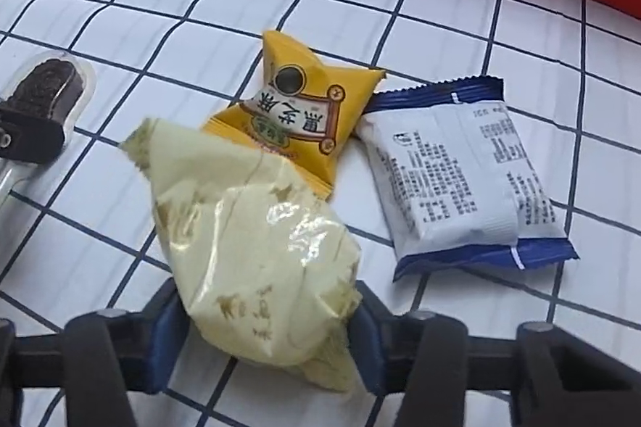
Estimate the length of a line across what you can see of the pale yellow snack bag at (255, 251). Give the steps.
Actual size: about 4.0 cm
Edges: (175, 283), (339, 219)
Apparent size = sqrt((339 - 175)^2 + (283 - 219)^2) = 176 px
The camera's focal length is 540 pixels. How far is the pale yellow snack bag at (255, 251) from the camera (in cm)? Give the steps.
Distance = focal length * actual size / apparent size = 540 * 4.0 / 176 = 12.3 cm
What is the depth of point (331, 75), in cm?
19.2
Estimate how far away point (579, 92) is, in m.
0.214
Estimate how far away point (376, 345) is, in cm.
10.0
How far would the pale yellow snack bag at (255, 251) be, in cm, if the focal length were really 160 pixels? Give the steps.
Distance = focal length * actual size / apparent size = 160 * 4.0 / 176 = 3.6 cm
